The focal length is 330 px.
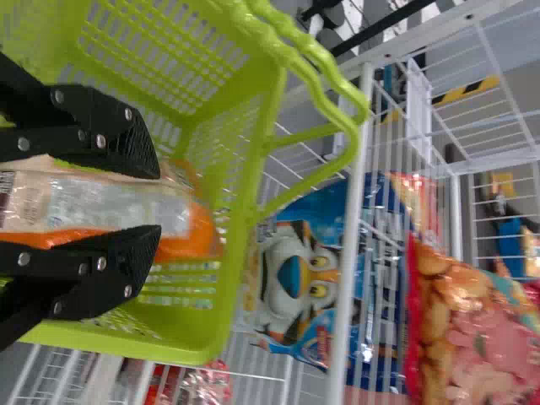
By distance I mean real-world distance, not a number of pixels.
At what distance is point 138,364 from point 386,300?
0.481 m

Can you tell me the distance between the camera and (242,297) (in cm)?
47.3

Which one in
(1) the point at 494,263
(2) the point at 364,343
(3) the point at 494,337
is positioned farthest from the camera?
(1) the point at 494,263

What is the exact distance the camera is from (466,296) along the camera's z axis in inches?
11.43

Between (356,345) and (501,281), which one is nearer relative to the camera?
(501,281)

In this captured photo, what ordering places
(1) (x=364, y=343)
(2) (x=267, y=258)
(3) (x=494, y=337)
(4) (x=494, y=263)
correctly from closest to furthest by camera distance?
(3) (x=494, y=337) → (1) (x=364, y=343) → (2) (x=267, y=258) → (4) (x=494, y=263)

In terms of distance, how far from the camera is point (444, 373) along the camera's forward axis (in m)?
0.270

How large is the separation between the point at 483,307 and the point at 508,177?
4.905 ft

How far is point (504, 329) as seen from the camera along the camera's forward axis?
0.898ft

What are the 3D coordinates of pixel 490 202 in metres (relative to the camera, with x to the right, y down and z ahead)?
(0.840, 0.009, 1.277)

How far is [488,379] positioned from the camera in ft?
0.861

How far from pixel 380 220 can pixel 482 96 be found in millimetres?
1746

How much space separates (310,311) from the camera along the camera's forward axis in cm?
41.9

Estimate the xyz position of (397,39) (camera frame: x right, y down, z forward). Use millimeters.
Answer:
(124, -162, 330)

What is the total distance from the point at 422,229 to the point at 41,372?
0.883m

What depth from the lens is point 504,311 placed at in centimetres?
28.2

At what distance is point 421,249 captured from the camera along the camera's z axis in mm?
329

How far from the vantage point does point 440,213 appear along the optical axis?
46.0 centimetres

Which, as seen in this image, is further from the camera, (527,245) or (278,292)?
(527,245)

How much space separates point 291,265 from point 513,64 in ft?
6.246

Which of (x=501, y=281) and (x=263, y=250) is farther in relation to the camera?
(x=263, y=250)

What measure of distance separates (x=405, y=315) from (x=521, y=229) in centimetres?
119.6

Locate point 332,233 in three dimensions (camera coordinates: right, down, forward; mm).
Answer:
(78, 44, 442)
